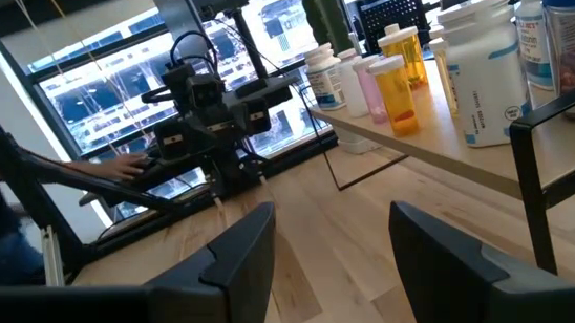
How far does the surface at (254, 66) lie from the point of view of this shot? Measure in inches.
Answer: 59.4 inches
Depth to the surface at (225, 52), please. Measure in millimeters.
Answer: 3338 millimeters
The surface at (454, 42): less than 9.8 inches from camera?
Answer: yes
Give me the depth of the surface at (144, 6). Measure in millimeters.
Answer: 3390 millimeters
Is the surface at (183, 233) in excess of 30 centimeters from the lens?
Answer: yes
